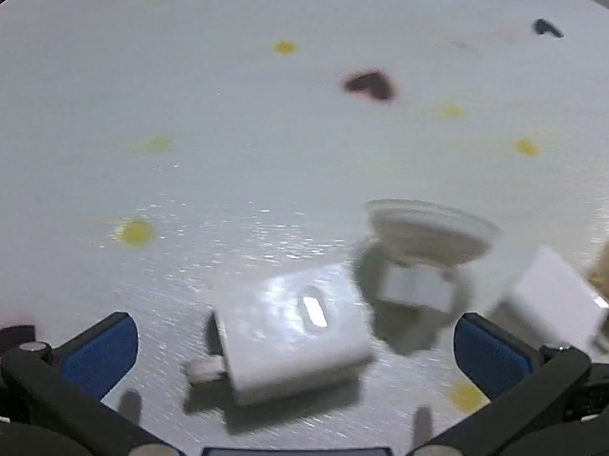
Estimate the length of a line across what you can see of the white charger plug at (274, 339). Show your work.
Physical size ≈ 4.1 cm
Edges: (260, 283), (288, 395)
Apparent size = √((288 − 260)² + (395 − 283)²) = 115 px
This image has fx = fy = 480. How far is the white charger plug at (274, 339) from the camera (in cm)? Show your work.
Distance = focal length × physical size / apparent size = 480 × 4.1 / 115 = 17.1 cm
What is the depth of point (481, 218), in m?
0.23
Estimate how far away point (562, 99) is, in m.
0.29
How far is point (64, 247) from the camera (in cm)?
20.2
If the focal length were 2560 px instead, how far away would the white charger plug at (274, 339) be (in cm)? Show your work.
Distance = focal length × physical size / apparent size = 2560 × 4.1 / 115 = 91.3 cm
